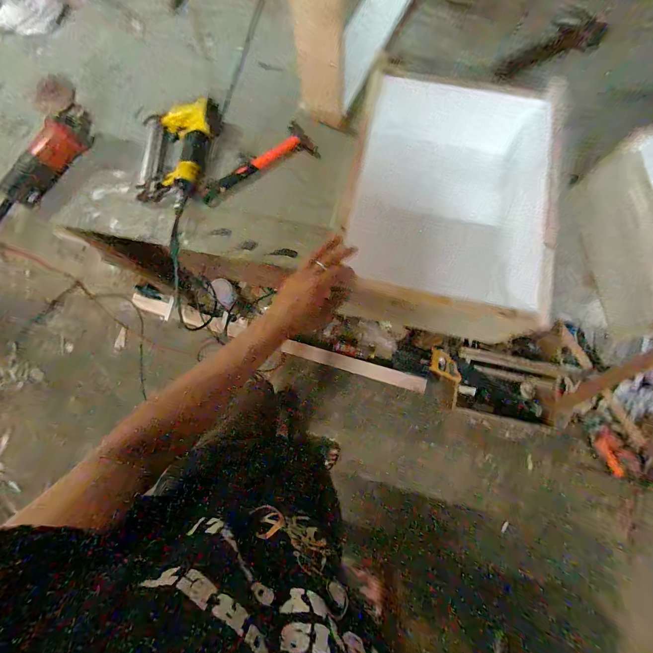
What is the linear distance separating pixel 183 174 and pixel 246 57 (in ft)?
0.896

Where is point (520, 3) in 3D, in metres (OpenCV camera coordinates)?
(0.426, -0.711, 0.674)

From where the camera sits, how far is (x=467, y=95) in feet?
2.070

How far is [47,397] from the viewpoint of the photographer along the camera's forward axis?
4.527ft

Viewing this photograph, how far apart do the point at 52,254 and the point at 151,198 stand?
1.382 meters

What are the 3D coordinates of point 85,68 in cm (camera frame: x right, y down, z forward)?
(-57.4, -61.2, 72.8)

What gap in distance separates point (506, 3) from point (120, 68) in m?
0.918

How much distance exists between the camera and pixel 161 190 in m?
0.660

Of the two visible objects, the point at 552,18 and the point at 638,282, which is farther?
the point at 552,18

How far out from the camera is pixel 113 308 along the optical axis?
143.8 cm

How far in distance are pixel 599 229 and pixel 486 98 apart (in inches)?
13.61

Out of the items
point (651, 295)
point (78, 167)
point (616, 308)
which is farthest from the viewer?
point (78, 167)

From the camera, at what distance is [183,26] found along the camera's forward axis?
79.4 cm

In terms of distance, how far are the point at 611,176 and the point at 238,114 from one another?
2.512 ft

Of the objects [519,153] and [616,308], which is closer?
[616,308]

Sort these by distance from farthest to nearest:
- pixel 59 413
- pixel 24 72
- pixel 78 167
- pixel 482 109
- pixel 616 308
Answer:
pixel 59 413 → pixel 24 72 → pixel 78 167 → pixel 482 109 → pixel 616 308

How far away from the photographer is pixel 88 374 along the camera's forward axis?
143.4 centimetres

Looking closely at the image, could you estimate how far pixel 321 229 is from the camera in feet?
2.055

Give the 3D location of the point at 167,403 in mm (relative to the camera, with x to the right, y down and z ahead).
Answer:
(-200, 96, 385)

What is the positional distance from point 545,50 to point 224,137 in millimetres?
767

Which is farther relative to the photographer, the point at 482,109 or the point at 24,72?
the point at 24,72

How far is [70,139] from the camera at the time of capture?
2.181 ft

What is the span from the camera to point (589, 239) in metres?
0.617
